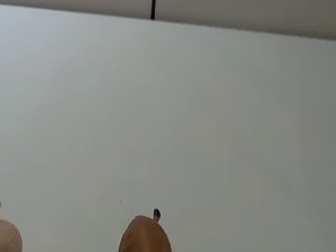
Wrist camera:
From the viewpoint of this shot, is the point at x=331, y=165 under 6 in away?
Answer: No
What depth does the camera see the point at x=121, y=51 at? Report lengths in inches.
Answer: 17.7 in
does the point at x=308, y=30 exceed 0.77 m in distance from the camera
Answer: No
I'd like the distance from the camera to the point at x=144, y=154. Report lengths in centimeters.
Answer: 32.5 cm
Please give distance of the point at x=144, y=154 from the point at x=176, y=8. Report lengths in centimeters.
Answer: 24.1 cm
